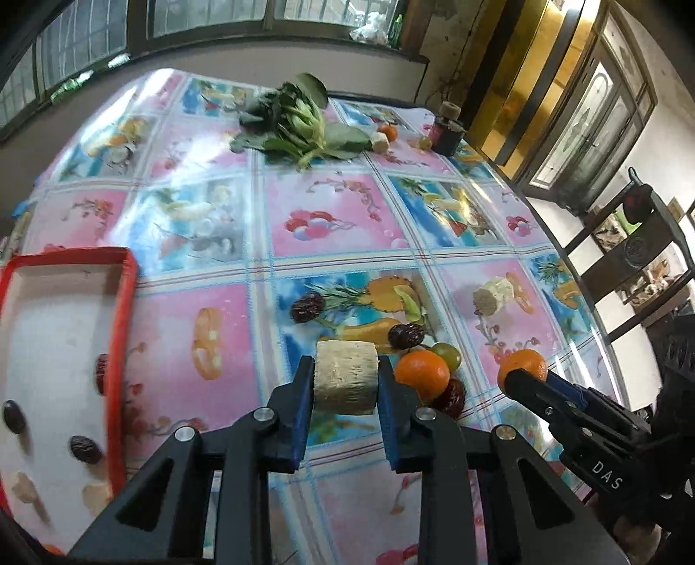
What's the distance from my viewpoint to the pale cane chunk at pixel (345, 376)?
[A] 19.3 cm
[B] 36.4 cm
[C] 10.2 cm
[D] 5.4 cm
[C]
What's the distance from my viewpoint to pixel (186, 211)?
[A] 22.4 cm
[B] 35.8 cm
[A]
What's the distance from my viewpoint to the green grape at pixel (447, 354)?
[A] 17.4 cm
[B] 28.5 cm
[A]
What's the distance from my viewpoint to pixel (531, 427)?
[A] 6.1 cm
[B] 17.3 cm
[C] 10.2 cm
[B]
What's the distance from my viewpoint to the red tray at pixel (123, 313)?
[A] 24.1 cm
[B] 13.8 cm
[B]
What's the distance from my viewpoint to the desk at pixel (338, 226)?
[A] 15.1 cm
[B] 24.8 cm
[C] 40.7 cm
[B]
